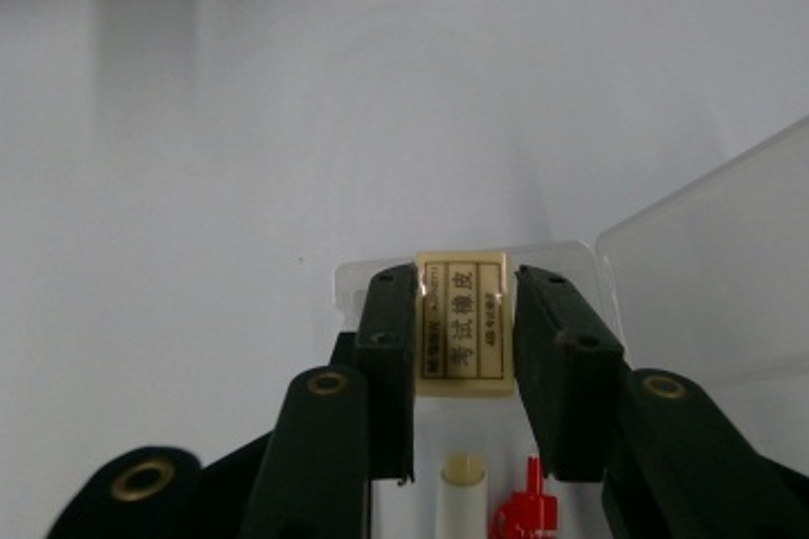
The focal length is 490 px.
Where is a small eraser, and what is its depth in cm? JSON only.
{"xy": [461, 304], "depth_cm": 9.2}
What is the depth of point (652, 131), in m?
0.17
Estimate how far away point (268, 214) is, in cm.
16.4
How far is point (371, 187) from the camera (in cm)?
16.6
